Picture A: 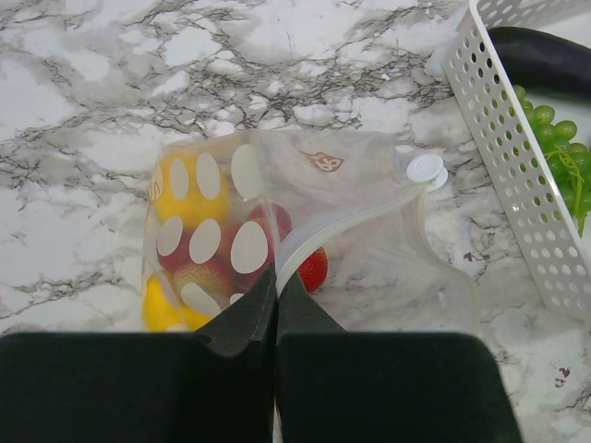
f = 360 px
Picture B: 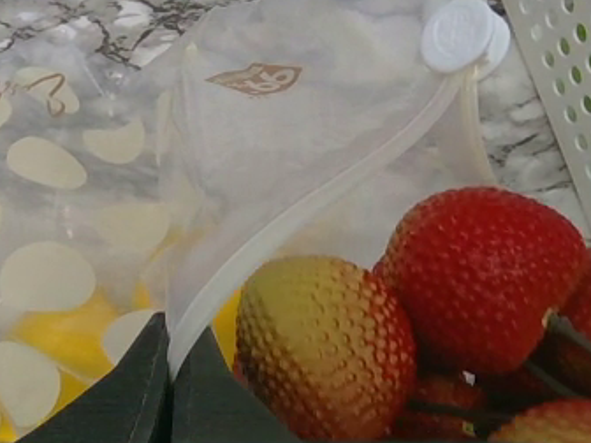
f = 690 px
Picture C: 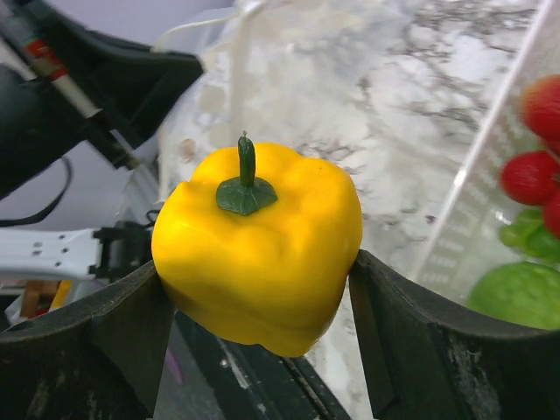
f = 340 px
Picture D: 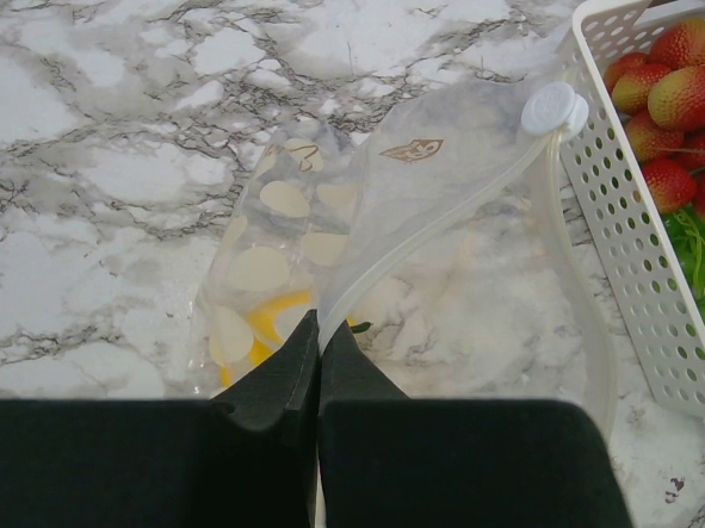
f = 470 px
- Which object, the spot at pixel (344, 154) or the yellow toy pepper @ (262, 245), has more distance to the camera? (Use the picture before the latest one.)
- the spot at pixel (344, 154)
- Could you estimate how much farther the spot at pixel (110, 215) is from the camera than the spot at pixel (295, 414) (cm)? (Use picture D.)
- 28.6 cm
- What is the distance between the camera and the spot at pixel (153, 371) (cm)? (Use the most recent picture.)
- 34.0 cm
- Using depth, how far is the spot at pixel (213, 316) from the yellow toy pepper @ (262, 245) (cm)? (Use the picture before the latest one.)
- 3.5 cm
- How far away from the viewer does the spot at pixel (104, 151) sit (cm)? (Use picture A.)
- 35.5 cm
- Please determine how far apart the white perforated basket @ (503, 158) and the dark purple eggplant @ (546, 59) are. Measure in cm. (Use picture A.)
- 9.6 cm
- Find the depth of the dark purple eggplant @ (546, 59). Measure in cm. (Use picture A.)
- 31.7 cm
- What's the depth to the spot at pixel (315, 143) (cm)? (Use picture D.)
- 37.2 cm
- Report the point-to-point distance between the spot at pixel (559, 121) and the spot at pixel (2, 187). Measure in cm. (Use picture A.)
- 55.4 cm
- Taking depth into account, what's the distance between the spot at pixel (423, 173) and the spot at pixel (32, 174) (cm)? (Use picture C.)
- 32.6 cm
